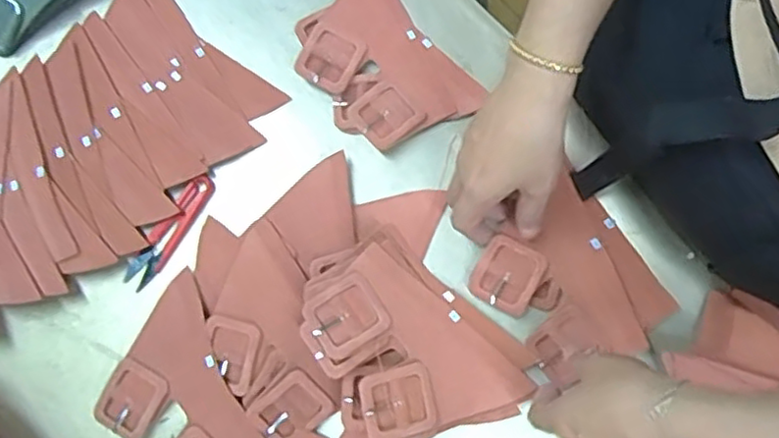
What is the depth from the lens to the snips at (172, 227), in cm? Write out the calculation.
Edge pixels: (210, 177), (136, 288)
True size parallel to the image plane: about 10.7 cm
Size in the image = sqrt((210 - 136)^2 + (288 - 177)^2) = 133 px
Focal length: about 660 px
Distance from the camera = focal length * true size / size in the image = 660 * 10.7 / 133 = 53.1 cm
